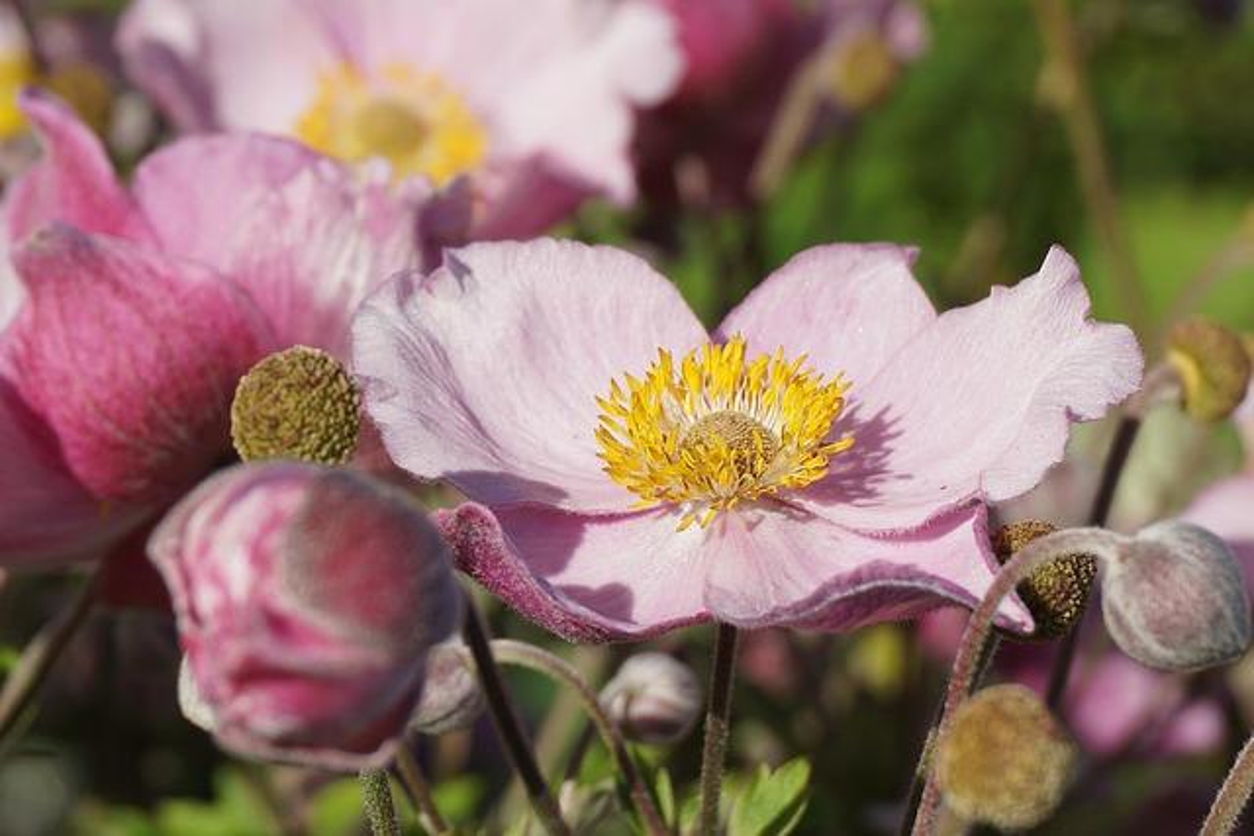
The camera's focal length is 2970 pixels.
Input: If I'm looking through this camera, how far away is the green seed pod @ (296,410)?
Output: 8.6 inches
Input: depth check: the pink flower @ (729,429) vs the flower bud @ (302,611), which is farther
Output: the pink flower
Input: Give me the depth of the yellow stamen cluster @ (720,429).
Output: 10.0 inches
Input: How much is the distance from the point at (136,206) to the green seed pod @ (296,410)?
Output: 2.1 inches
Input: Between the point at (136,206) and the point at (236,621), which is at greater depth?
Output: the point at (136,206)
Input: What depth does the camera see the flower petal @ (514,367) at?
Output: 10.0 inches
